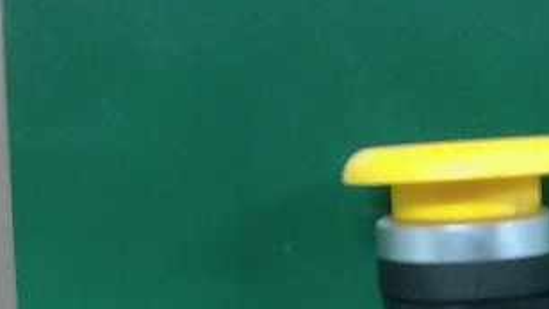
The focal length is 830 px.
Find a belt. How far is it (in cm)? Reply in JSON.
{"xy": [204, 108], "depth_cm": 14.5}
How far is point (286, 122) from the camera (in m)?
0.145
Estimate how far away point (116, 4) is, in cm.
14.3
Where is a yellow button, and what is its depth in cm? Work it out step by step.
Position in the image: (467, 165)
Opposite edges: (465, 140), (470, 220)
Size in the image = sqrt((470 - 465)^2 + (220 - 140)^2) = 80 px
True size: about 1.3 cm
Depth = focal length * true size / size in the image = 830 * 1.3 / 80 = 13.5 cm
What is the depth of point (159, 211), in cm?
14.8
